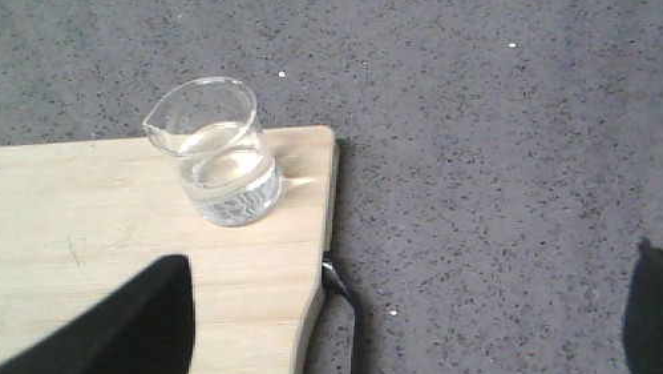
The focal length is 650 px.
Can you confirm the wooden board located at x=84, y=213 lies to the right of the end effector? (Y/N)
N.
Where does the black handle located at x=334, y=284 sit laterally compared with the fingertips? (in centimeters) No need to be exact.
Left: 4 centimeters.
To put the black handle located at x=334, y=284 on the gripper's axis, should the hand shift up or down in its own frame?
Down.
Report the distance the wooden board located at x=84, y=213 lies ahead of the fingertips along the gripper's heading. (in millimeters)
205 millimeters.
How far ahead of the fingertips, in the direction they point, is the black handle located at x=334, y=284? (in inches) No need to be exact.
6 inches.
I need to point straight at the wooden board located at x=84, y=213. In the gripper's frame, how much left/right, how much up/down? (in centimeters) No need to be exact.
Left: 17 centimeters / down: 9 centimeters.
